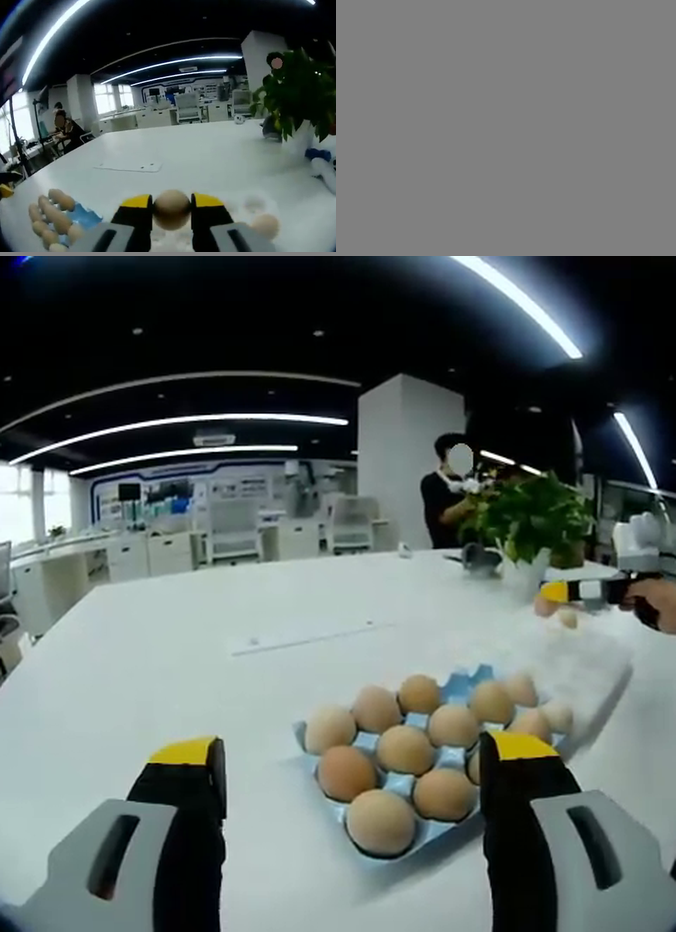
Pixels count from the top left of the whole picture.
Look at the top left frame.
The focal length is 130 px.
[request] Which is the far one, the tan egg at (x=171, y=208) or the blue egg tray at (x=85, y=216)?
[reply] The blue egg tray is further.
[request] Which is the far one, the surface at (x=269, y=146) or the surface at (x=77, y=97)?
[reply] The surface at (x=77, y=97) is further.
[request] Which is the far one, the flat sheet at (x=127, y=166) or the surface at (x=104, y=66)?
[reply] The surface at (x=104, y=66) is further.
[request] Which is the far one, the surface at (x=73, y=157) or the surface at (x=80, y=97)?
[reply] The surface at (x=80, y=97) is further.
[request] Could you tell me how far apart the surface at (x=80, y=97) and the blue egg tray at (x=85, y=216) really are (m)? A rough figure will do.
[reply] Around 4.3 meters.
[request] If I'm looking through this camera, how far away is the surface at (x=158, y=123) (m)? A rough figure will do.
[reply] I'd estimate 2.6 meters.
